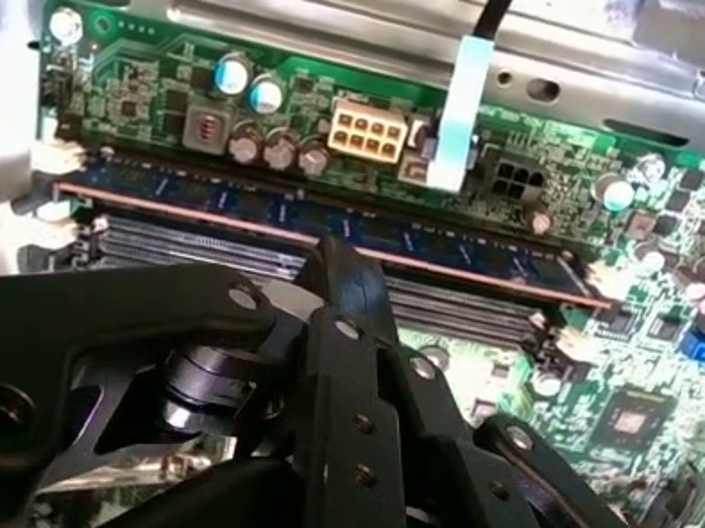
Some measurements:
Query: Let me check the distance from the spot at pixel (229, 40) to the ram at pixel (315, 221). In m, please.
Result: approximately 0.051 meters
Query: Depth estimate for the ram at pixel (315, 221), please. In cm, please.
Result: approximately 17.6 centimeters
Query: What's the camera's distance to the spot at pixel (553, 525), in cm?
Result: approximately 10.5 centimeters
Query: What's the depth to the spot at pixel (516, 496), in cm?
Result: approximately 9.2 centimeters
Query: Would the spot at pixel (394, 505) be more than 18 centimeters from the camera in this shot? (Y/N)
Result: N
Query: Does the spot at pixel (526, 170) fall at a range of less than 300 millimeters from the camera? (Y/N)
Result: Y
